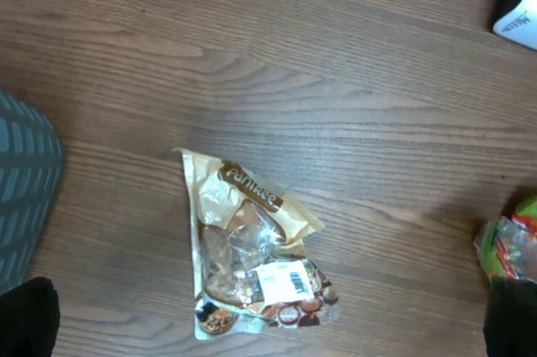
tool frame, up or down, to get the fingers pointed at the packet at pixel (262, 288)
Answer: Down
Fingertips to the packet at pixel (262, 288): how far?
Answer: Around 31.1 centimeters
